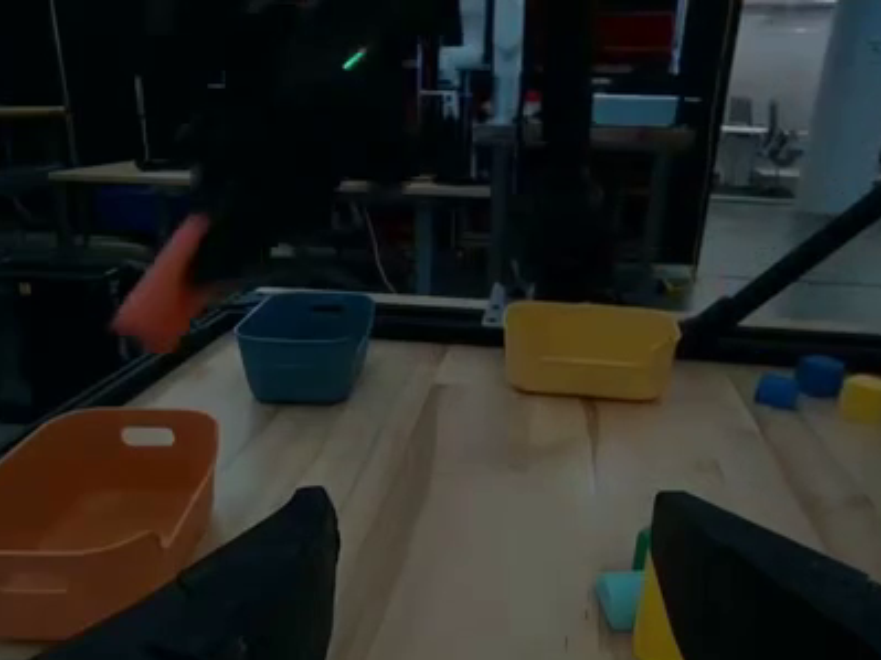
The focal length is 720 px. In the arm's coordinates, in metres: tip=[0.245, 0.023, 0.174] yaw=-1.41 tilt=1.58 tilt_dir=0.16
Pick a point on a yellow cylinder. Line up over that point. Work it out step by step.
Yellow cylinder: pixel (654, 647)
Going straight down, the gripper lands: below the picture
Gap right in the picture ≈ 0.091 m
Gap up in the picture ≈ 0.173 m
Picture right, in the arm's axes = (cos(yaw), sin(yaw)) = (cos(-1.41), sin(-1.41)) = (0.160, -0.987)
Picture up, in the arm's axes = (-sin(yaw), cos(yaw)) = (0.987, 0.160)
Move = gap right × picture right + gap up × picture up = 0.091 × (0.160, -0.987) + 0.173 × (0.987, 0.160) = (0.185, -0.062) m
New position = tip + move = (0.245, 0.023) + (0.185, -0.062) = (0.430, -0.039) m
Distance to move = √(0.185² + (-0.062)²) = 0.195 m
Lined up to begin with (within 0.02 m)? 0.195 ≥ 0.02, so no
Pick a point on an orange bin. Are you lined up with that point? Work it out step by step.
Orange bin: pixel (71, 530)
Going straight down, the gripper lands: below the picture
Gap right in the picture ≈ -0.220 m
Gap up in the picture ≈ 0.266 m
Picture right, in the arm's axes = (cos(yaw), sin(yaw)) = (cos(-1.41), sin(-1.41)) = (0.160, -0.987)
Picture up, in the arm's axes = (-sin(yaw), cos(yaw)) = (0.987, 0.160)
Move = gap right × picture right + gap up × picture up = -0.220 × (0.160, -0.987) + 0.266 × (0.987, 0.160) = (0.227, 0.260) m
New position = tip + move = (0.245, 0.023) + (0.227, 0.260) = (0.472, 0.283) m
Distance to move = √(0.227² + 0.260²) = 0.345 m
Lined up (within 0.02 m)? 0.345 ≥ 0.02, so no
